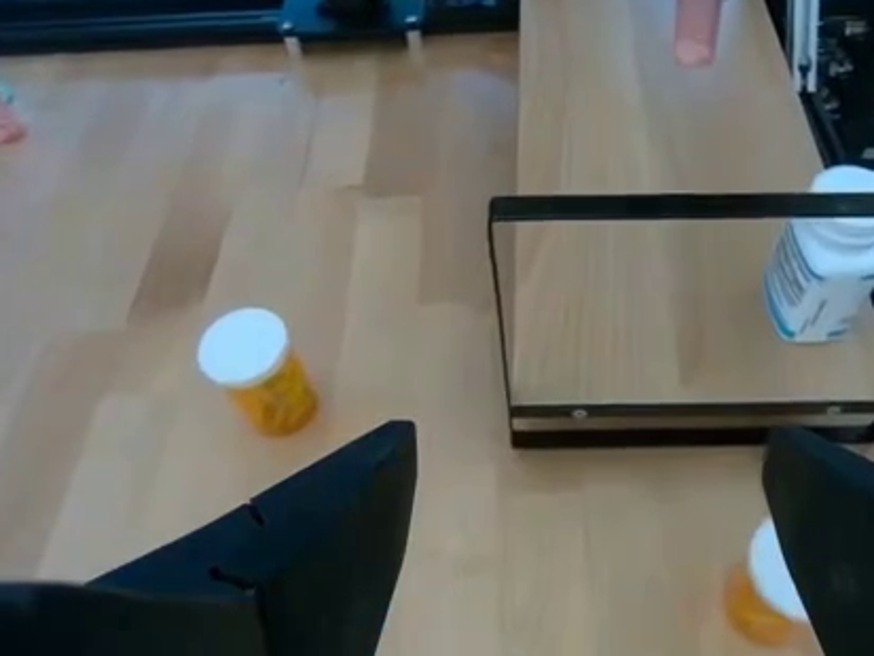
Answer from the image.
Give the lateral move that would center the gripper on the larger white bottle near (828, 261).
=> Right: 0.126 m.
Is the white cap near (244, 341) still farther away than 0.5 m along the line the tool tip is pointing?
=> No.
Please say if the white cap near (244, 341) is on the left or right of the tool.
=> Left.
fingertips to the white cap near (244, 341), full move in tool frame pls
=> Left: 0.156 m, down: 0.063 m, forward: 0.228 m.
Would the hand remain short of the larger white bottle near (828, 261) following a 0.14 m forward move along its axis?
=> Yes.
